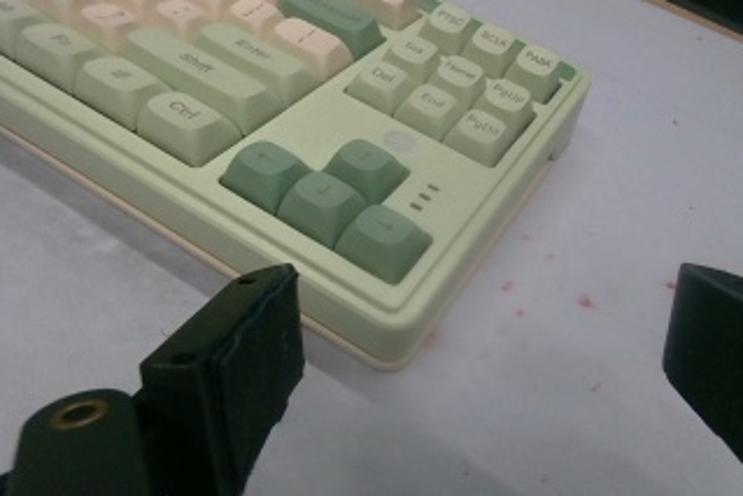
Q: would one of the arrow keys be more than 2 inches across
A: no
Q: Estimate the camera's range to the arrow keys. Measure in inches. Roughly is fine.
A: 5
